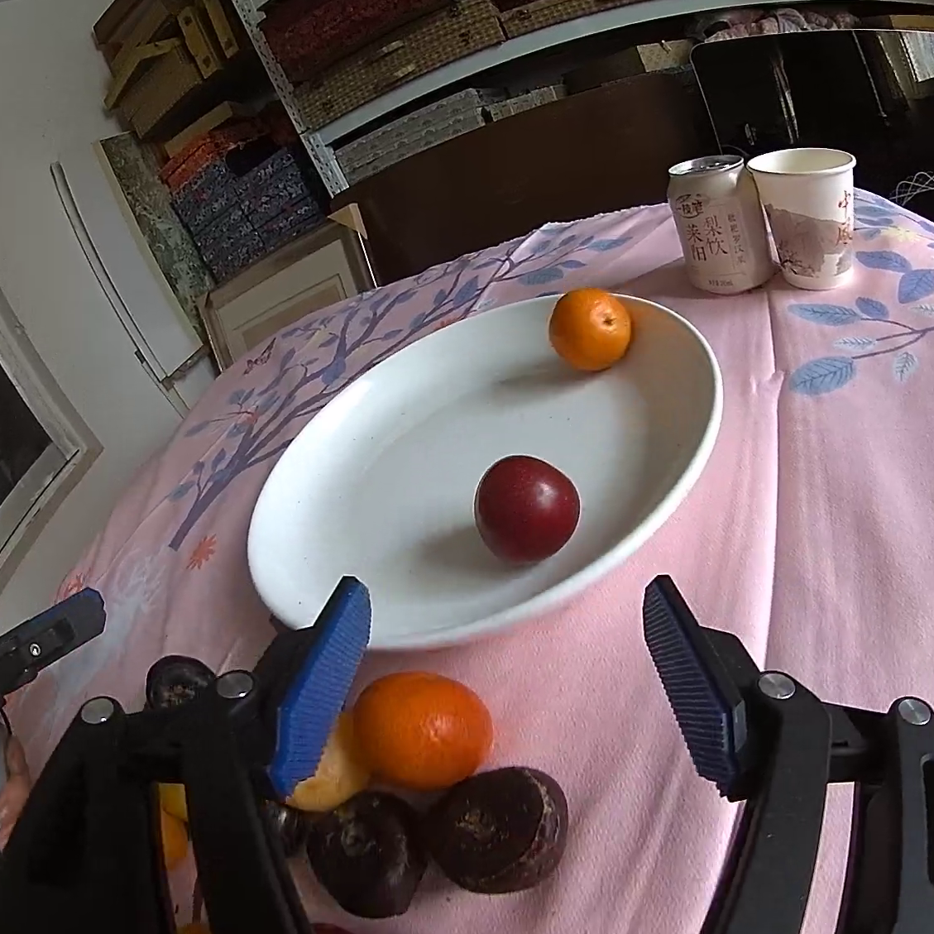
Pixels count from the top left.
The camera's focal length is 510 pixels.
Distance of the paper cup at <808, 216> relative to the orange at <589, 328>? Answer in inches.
6.2

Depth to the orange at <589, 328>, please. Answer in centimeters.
27.3

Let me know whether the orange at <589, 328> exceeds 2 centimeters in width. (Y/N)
Y

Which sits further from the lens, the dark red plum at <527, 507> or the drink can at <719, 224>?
drink can

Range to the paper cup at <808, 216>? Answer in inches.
9.6

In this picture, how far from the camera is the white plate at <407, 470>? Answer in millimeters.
293

